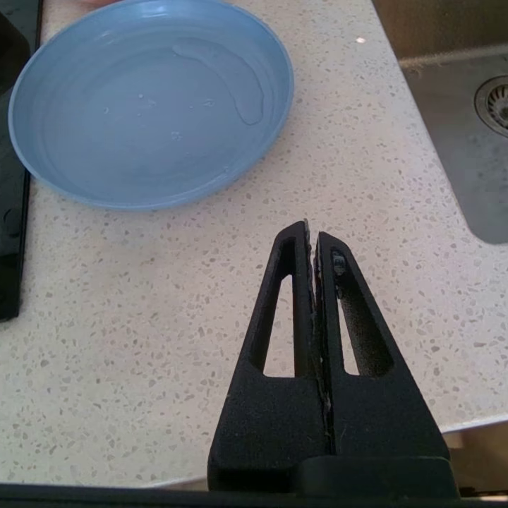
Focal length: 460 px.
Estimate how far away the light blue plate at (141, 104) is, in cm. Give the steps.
True size ≈ 20.2 cm
Endpoints: (10, 104), (290, 104)
Size in pixels = 290 - 10 = 280 px
Distance from the camera = focal length * true size / size in pixels = 460 * 20.2 / 280 = 33.2 cm
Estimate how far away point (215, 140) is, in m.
0.335
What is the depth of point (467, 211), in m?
0.298
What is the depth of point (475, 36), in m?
0.648
